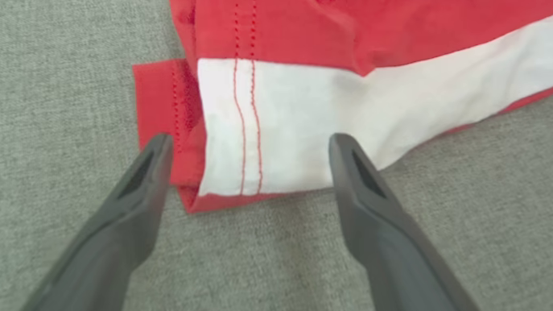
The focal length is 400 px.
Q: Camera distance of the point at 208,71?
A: 107 mm
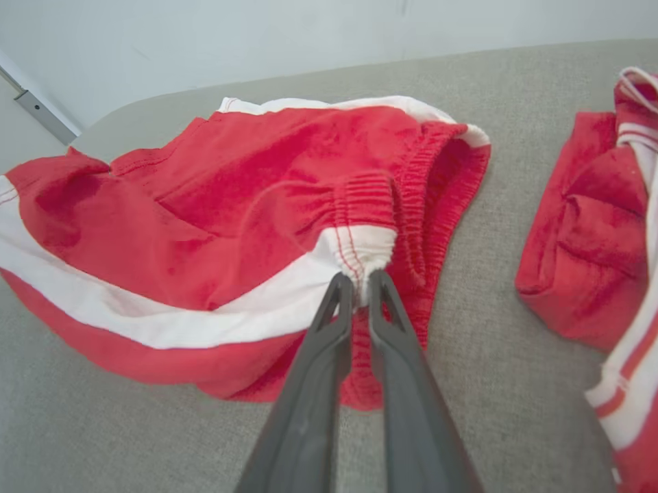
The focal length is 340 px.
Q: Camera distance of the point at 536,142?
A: 179 mm
